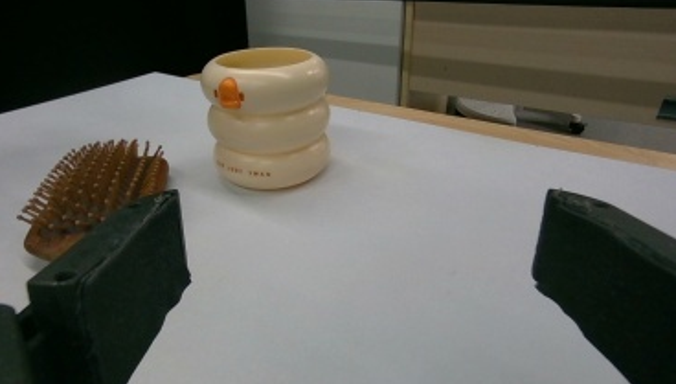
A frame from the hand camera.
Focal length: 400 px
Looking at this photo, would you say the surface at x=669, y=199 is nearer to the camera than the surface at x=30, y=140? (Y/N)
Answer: Y
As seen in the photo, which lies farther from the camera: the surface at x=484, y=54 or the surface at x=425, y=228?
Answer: the surface at x=484, y=54
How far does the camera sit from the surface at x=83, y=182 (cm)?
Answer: 26.6 cm
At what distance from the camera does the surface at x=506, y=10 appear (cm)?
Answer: 126.7 cm
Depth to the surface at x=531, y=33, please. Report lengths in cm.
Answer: 126.6 cm
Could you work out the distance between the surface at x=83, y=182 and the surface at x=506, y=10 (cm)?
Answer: 135.3 cm
